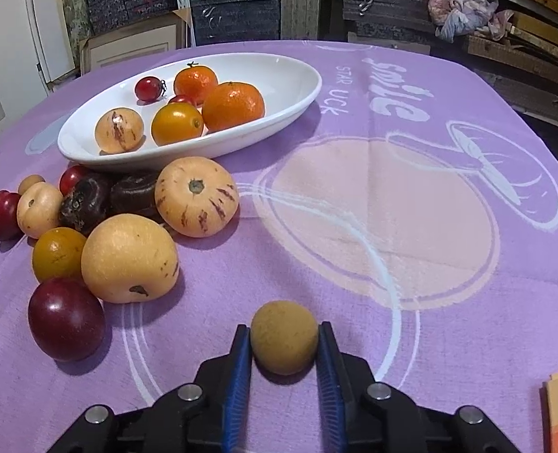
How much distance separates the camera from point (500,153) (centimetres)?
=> The depth is 24.5 cm.
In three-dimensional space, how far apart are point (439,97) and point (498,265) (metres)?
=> Looks like 0.285 m.
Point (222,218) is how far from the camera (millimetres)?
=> 163 mm from the camera.
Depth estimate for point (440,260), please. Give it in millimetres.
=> Its depth is about 155 mm.
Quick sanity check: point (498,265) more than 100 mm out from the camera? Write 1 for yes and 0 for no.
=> 1
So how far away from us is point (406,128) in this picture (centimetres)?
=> 26.8 cm, roughly.
